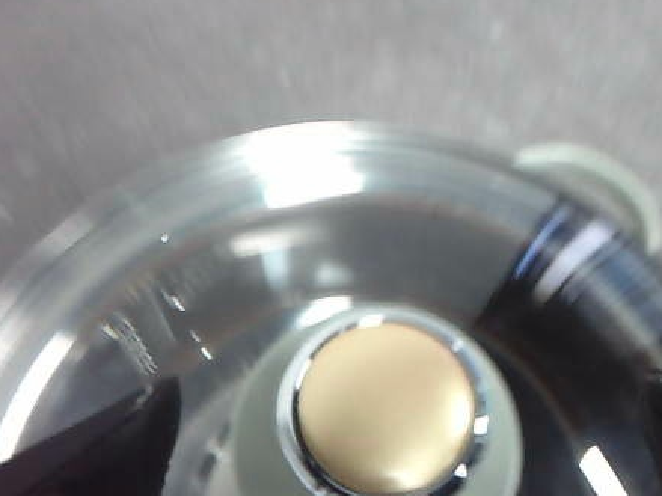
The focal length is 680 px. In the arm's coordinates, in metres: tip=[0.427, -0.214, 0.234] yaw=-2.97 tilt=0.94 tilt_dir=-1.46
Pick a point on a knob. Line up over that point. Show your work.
Knob: pixel (380, 453)
Going straight down, the gripper lands at: (407, 429)
Offset right in the image ~ -0.005 m
Offset up in the image ~ -0.005 m
Image right, in the arm's axes = (cos(yaw), sin(yaw)) = (cos(-2.97), sin(-2.97)) = (-0.985, -0.171)
Image up, in the arm's axes = (-sin(yaw), cos(yaw)) = (0.171, -0.985)
Move = offset right * image right + offset up * image up = -0.005 * (-0.985, -0.171) + (-0.005) * (0.171, -0.985) = (0.004, 0.006) m
New position = tip + move = (0.427, -0.214) + (0.004, 0.006) = (0.431, -0.208) m
Distance to move = sqrt(0.004**2 + 0.006**2) = 0.007 m
Already lined up (within 0.02 m)? 0.007 < 0.02, so yes
